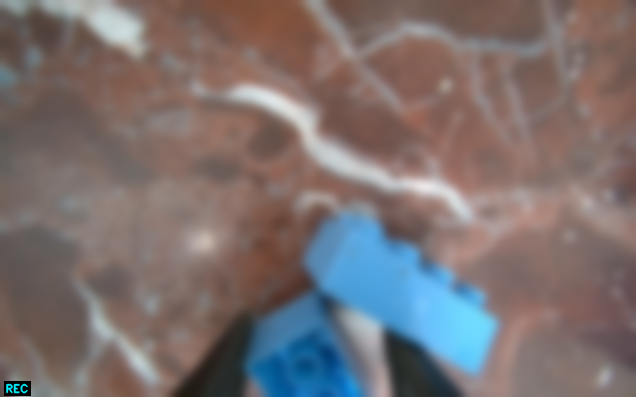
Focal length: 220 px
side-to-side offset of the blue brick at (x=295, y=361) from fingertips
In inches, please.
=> Left by 0.3 inches
